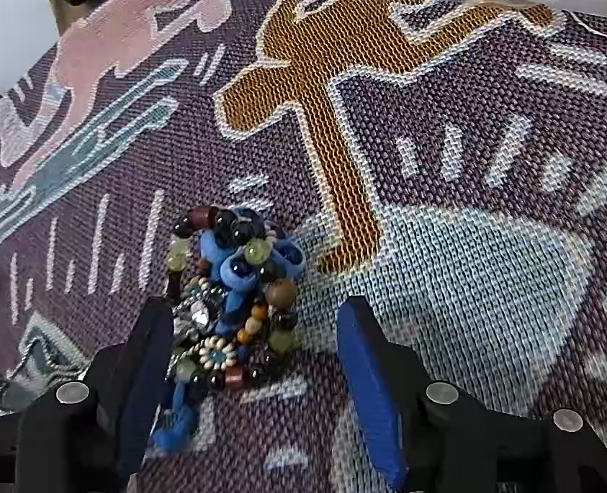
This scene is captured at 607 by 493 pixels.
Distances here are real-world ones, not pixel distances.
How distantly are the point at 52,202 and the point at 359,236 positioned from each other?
220 millimetres

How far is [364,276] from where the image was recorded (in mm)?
152

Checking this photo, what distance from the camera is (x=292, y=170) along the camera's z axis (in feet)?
0.608

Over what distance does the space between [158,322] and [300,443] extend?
2.68 inches

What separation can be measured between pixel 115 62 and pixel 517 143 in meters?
0.311

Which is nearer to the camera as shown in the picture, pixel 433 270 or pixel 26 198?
pixel 433 270

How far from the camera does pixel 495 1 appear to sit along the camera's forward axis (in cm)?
17.2

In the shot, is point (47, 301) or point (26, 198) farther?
point (26, 198)

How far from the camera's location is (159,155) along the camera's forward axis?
0.233 meters

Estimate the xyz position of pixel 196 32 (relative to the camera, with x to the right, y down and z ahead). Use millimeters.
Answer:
(-73, -150, 278)

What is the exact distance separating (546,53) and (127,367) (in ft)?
0.605

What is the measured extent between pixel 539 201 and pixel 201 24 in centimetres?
25.4

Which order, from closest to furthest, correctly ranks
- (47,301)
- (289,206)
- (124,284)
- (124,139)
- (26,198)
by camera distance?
1. (289,206)
2. (124,284)
3. (47,301)
4. (124,139)
5. (26,198)

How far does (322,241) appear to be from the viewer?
0.165m

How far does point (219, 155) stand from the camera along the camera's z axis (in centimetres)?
21.0

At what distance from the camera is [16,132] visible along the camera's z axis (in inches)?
14.36

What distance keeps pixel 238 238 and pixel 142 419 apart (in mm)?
74

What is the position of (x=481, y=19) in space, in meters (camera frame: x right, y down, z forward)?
(0.084, -0.100, 0.172)

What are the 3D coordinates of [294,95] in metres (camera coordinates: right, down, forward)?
(-0.004, -0.072, 0.204)

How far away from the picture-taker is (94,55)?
0.328 m

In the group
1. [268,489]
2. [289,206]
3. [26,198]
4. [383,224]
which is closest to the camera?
[268,489]

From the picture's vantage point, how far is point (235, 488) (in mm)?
137

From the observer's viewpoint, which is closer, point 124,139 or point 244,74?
point 244,74
